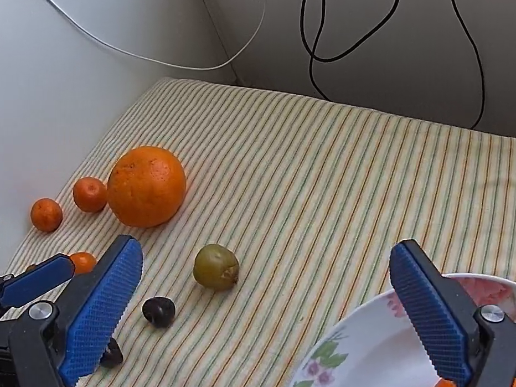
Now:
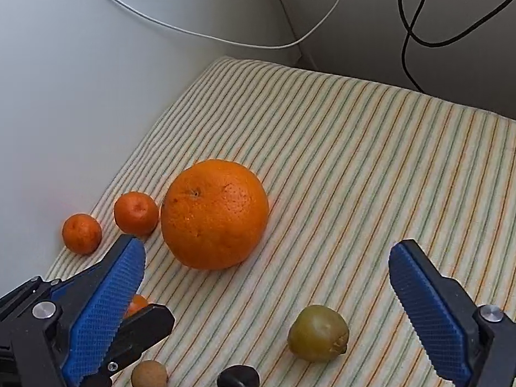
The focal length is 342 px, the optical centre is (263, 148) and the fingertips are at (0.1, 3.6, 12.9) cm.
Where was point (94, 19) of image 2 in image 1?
[62, 43]
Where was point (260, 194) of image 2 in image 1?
[177, 166]
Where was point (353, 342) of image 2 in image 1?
[244, 275]
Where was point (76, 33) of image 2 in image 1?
[48, 53]
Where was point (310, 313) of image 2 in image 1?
[207, 249]
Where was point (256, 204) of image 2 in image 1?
[173, 173]
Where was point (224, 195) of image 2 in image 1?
[151, 167]
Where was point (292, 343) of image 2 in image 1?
[195, 273]
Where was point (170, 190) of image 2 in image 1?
[114, 169]
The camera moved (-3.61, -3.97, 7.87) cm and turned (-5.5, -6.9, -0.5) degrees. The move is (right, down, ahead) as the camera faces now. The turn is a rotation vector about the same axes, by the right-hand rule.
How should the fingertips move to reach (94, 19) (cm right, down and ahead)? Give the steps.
Match in image 1: (62, 43)
Lens distortion: too large to triangulate
Depth by eye: about 27.0 cm
Right of the camera: about -15.6 cm
Down from the camera: about -11.9 cm
Offset = (right, down, depth) - fingertips = (-15.6, -11.9, 27.0) - (0.1, 3.6, 12.9) = (-15.7, -15.5, 14.1) cm
Would the fingertips close on that exact spot? no
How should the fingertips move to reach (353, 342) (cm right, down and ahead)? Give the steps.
Match in image 1: (244, 275)
Lens distortion: too large to triangulate
Depth by eye: about 16.6 cm
Right of the camera: about 5.1 cm
Down from the camera: about 11.0 cm
Offset = (right, down, depth) - fingertips = (5.1, 11.0, 16.6) - (0.1, 3.6, 12.9) = (5.0, 7.4, 3.7) cm
Would the fingertips close on that exact spot? no
